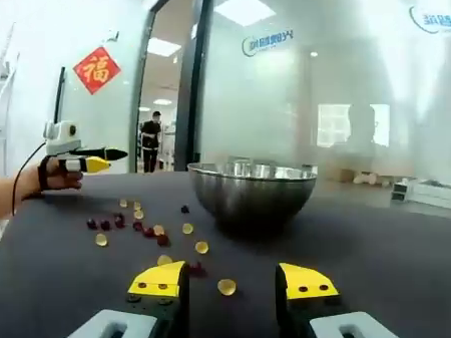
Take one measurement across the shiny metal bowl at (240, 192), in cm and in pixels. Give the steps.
Real size ≈ 16.1 cm
Edge pixels: (195, 193), (311, 193)
Size in the image = 311 - 195 = 116 px
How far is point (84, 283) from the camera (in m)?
0.13
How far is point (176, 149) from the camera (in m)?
1.08
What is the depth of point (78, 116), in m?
1.47
